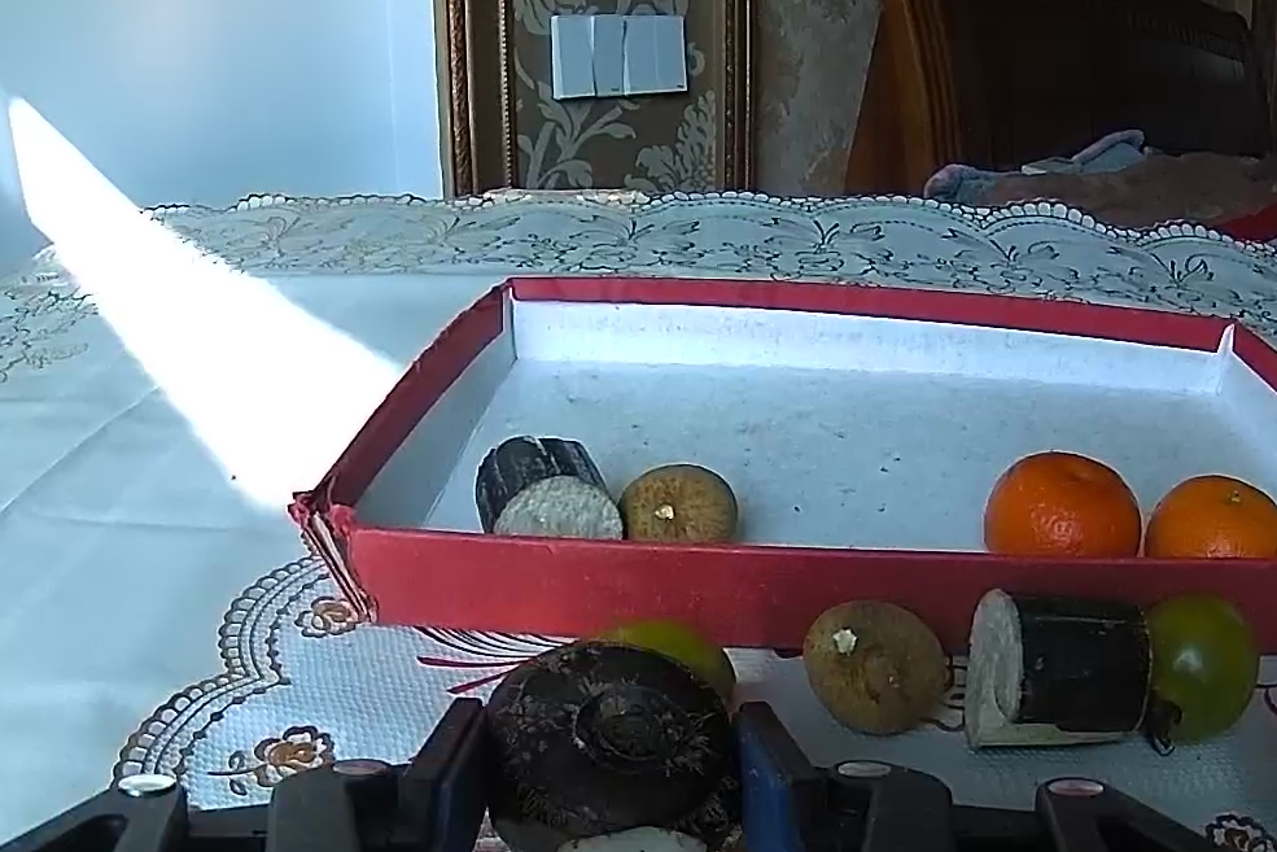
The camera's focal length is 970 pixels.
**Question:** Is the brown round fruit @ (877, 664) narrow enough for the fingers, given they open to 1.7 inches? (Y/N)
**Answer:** Y

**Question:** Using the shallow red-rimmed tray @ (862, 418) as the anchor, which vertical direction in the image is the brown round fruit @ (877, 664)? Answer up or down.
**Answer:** down

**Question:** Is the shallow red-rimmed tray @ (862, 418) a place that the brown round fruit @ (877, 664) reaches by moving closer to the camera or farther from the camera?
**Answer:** farther

